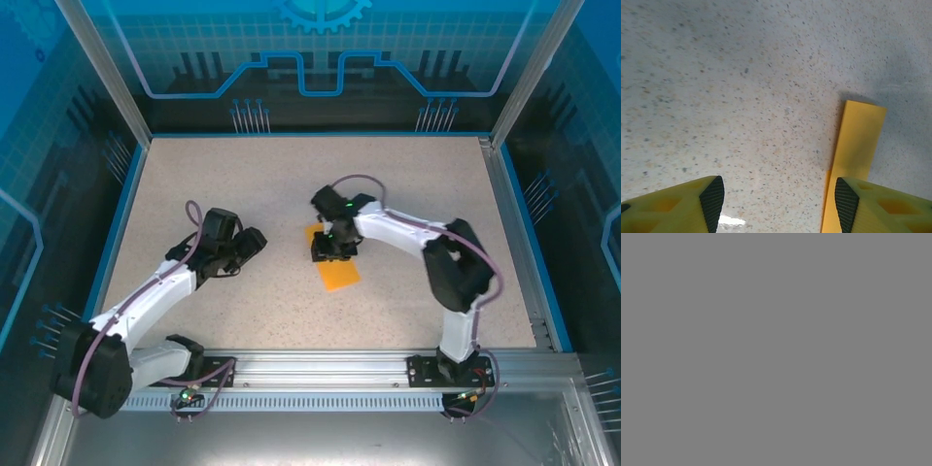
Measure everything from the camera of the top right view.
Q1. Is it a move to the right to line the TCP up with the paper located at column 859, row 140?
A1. Yep.

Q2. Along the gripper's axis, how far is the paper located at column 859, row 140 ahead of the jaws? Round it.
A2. Approx. 0.16 meters.

